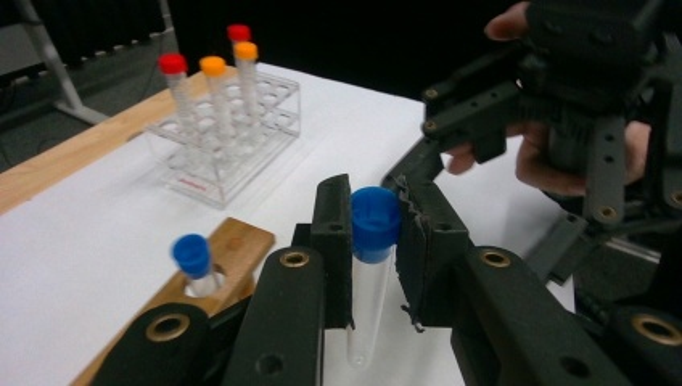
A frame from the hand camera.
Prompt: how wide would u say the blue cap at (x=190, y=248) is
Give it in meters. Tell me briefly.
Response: 0.016m, roughly.

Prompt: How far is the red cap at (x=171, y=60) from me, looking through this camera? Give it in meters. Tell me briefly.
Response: 0.305m from the camera.

